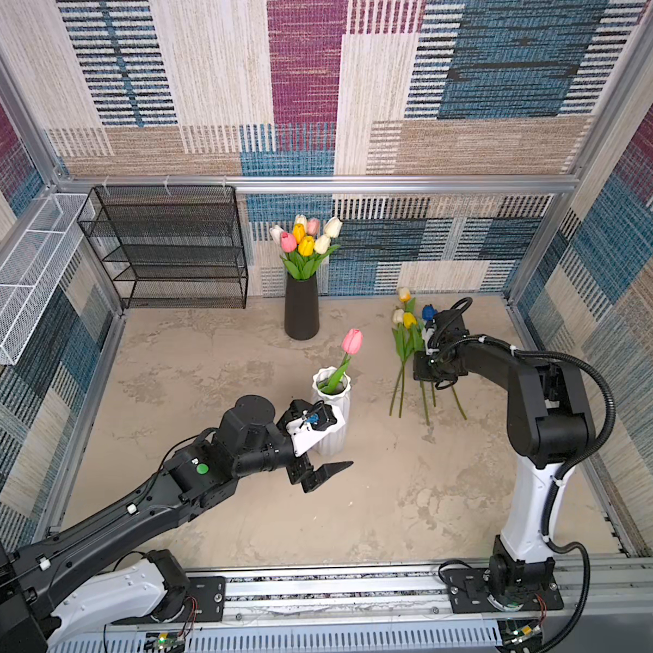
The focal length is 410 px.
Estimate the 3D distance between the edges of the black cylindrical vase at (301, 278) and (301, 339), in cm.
19.7
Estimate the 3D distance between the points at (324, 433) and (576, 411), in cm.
34.8
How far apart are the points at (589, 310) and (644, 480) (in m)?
0.38
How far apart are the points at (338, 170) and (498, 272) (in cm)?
59.9
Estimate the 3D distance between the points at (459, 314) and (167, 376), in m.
0.72
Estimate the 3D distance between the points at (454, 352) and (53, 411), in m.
0.88
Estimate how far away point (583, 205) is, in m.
0.98
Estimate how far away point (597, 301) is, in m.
0.94
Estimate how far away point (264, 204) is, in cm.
104.3
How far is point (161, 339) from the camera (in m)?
1.15
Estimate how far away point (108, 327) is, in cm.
122.6
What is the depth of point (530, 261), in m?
1.18
